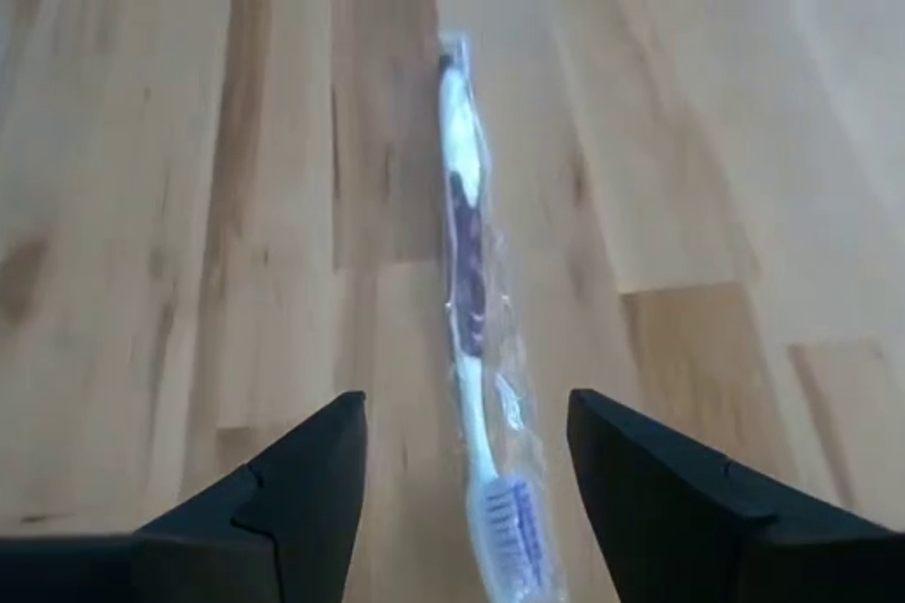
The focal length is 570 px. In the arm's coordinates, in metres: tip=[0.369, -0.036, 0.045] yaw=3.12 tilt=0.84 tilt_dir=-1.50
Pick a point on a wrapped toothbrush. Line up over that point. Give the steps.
Wrapped toothbrush: at (475, 384)
Going straight down, the gripper lands at: (480, 467)
Gap right in the picture ≈ -0.001 m
Gap up in the picture ≈ 0.024 m
Picture right, in the arm's axes = (cos(yaw), sin(yaw)) = (cos(3.12), sin(3.12)) = (-1.000, 0.022)
Picture up, in the arm's axes = (-sin(yaw), cos(yaw)) = (-0.022, -1.000)
Move = gap right · picture right + gap up · picture up = -0.001 · (-1.000, 0.022) + 0.024 · (-0.022, -1.000) = (0.000, -0.024) m
New position = tip + move = (0.369, -0.036) + (0.000, -0.024) = (0.369, -0.060) m
Length of the move = √(0.000² + (-0.024)²) = 0.024 m
Lined up to begin with (within 0.02 m)? 0.024 ≥ 0.02, so no
